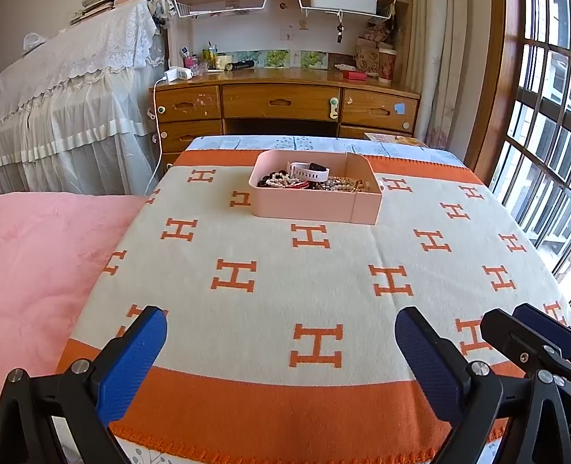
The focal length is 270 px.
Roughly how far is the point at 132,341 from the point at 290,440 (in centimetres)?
15.7

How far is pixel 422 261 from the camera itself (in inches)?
12.19

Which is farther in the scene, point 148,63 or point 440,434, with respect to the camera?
point 148,63

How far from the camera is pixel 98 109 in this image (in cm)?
93.9

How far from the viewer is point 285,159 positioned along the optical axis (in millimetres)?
444

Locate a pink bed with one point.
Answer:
[14,251]

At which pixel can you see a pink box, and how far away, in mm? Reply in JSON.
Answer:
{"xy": [315, 206], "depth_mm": 353}

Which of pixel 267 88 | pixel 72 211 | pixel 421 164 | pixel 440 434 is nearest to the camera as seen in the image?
pixel 440 434

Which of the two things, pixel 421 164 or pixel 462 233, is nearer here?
pixel 462 233

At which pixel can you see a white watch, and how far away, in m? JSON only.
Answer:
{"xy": [308, 172], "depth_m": 0.385}

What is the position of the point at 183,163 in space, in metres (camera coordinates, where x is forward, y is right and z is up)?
(0.501, -0.201, 0.136)

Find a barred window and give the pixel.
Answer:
[567, 131]

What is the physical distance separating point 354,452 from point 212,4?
1.79 meters

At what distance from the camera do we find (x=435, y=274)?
292 mm

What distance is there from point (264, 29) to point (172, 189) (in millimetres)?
1341

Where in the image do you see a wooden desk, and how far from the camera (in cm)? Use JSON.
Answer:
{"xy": [280, 102], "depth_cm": 102.5}

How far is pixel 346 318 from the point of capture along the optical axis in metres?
0.25

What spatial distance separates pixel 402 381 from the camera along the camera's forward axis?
19.7 centimetres

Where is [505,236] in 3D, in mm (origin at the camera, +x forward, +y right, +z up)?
(347, 371, -8)

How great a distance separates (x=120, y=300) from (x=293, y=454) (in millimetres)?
233

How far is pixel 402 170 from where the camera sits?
496 millimetres

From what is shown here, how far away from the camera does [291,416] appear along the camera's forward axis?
0.586 feet
